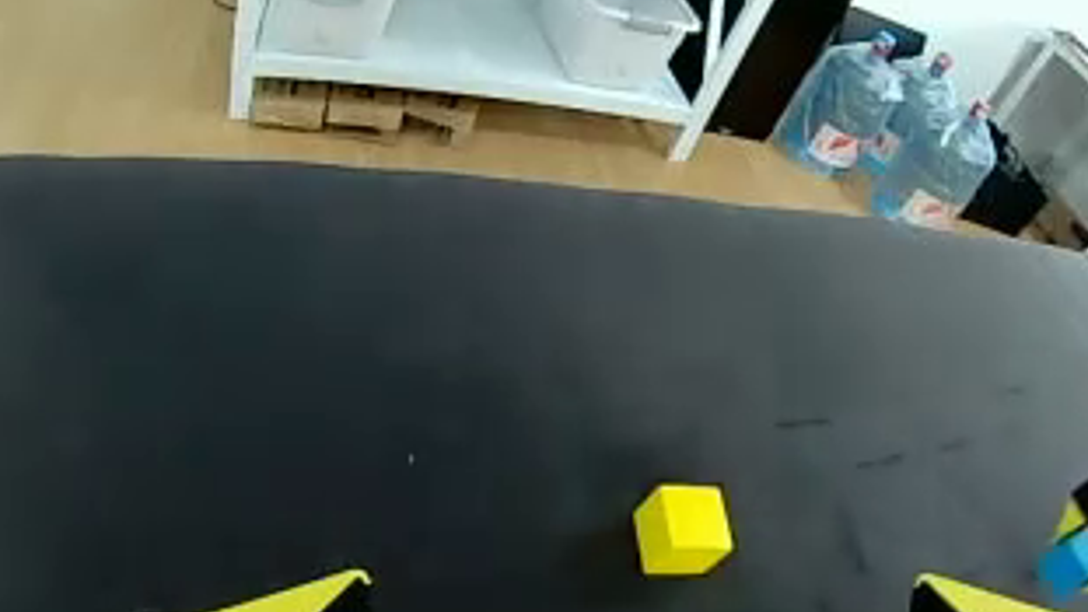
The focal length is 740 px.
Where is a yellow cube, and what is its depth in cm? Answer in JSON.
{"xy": [680, 519], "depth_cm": 30.0}
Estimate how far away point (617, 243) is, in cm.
45.0
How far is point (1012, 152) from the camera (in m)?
2.505
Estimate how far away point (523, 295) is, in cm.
39.0
